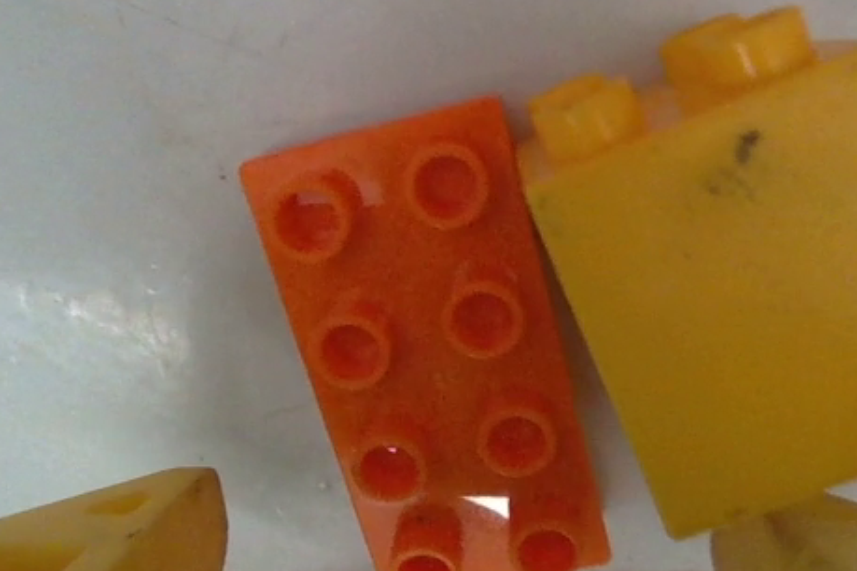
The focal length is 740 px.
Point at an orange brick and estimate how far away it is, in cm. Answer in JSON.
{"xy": [396, 224], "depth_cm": 8.4}
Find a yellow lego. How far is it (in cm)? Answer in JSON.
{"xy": [740, 234], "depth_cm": 6.2}
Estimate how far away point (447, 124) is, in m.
0.082
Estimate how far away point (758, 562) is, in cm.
8.2
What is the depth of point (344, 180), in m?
0.083
